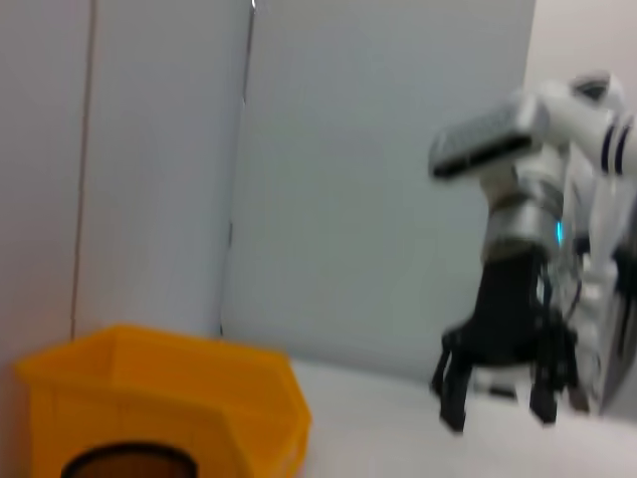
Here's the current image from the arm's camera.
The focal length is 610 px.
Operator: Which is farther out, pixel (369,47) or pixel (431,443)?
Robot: Pixel (369,47).
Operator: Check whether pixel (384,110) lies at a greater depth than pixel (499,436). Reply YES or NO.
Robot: YES.
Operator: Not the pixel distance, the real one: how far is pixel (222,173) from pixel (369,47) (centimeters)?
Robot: 27.5cm.
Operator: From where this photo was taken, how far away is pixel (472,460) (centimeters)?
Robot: 66.2cm.
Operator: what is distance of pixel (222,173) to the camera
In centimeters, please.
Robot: 88.8cm.
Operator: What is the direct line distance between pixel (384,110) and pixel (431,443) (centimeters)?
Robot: 45.3cm.
